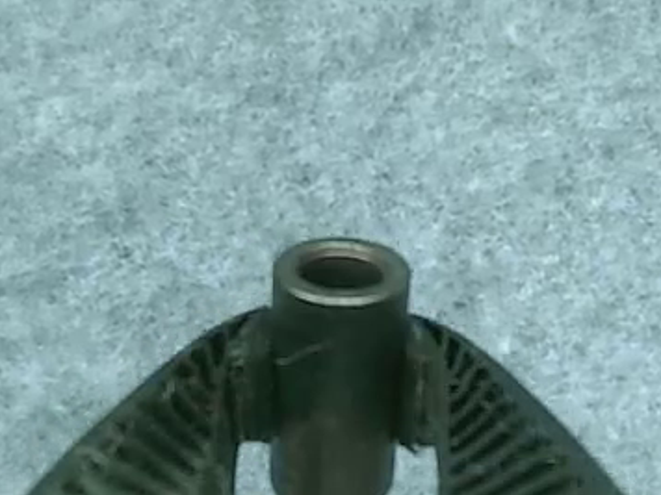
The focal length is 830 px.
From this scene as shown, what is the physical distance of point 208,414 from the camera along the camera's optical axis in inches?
4.18

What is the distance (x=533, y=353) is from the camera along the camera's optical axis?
0.165 m

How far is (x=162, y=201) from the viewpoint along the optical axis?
0.544ft

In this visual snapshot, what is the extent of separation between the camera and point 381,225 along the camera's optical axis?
16.4cm

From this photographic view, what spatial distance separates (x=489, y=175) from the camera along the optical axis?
6.38 inches

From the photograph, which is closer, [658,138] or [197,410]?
[197,410]

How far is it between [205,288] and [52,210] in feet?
0.108

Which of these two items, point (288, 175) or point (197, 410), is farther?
point (288, 175)

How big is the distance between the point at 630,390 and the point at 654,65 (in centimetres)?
6.4

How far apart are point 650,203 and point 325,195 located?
64 millimetres

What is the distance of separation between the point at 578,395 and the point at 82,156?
0.108 meters

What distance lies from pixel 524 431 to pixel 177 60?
100 mm

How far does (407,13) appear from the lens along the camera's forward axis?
0.525ft

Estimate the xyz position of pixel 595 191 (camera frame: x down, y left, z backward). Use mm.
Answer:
(-11, -52, -161)

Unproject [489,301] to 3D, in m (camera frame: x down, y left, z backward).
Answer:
(0.011, -0.031, -0.164)

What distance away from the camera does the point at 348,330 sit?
0.114 metres

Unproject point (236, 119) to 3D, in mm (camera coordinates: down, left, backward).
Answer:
(-25, 18, -164)

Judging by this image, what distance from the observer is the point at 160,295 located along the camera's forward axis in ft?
0.550

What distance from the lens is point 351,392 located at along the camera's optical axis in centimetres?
11.8

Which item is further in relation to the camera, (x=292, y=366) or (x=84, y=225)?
(x=84, y=225)
